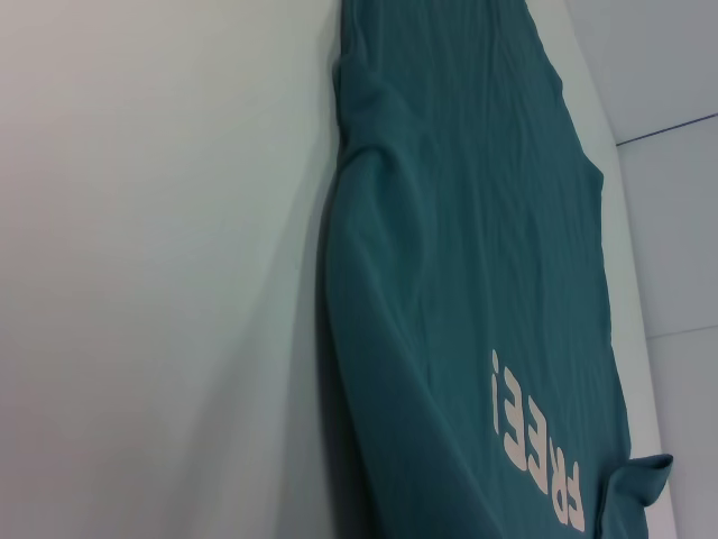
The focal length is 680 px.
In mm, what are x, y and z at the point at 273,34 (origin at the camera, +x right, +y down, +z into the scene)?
(-28, -87, 248)

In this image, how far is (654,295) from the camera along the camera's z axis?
1.049 meters

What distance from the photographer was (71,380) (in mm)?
143

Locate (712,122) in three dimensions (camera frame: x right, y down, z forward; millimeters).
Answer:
(596, -249, 1139)

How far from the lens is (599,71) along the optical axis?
109.7 cm

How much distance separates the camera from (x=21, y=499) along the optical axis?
0.128 meters

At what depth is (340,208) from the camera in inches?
9.92

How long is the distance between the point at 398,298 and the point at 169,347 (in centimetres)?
12.5

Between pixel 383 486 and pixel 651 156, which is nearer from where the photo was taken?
pixel 383 486

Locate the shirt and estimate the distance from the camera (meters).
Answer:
(471, 224), 0.398 meters

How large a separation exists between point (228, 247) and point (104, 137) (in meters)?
0.047

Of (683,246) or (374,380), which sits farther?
(683,246)

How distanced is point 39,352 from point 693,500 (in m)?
0.936

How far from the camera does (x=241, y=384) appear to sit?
0.190 meters

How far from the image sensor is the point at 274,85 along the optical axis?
0.790 feet

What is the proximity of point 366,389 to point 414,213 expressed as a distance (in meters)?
0.091

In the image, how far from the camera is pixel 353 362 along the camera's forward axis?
0.225 metres

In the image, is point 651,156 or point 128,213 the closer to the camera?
point 128,213
